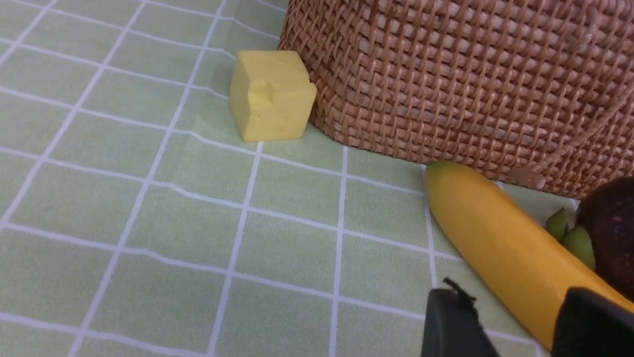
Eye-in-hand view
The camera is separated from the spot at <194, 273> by 221 mm.
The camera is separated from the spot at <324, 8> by 275 mm.
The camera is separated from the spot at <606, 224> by 247 mm.
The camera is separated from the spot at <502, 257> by 244 mm.
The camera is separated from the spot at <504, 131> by 291 mm.
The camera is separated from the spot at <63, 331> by 190 mm.
